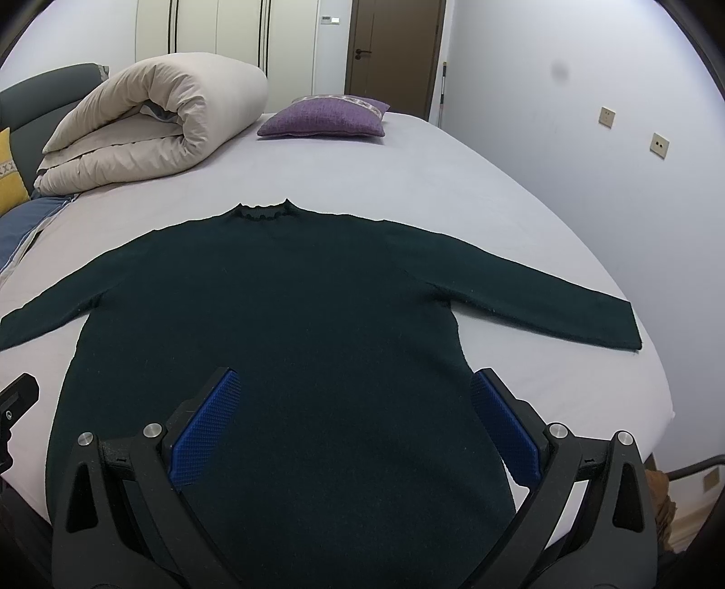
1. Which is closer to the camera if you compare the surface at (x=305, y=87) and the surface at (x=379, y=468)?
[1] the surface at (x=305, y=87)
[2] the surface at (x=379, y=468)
2
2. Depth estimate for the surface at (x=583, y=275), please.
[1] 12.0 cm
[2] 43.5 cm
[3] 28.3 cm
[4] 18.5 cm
2
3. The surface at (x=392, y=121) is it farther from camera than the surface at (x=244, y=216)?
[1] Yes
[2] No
1
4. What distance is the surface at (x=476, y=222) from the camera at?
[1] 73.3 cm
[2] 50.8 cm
2
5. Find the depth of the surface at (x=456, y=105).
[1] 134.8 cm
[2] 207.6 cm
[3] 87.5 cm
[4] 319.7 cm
2
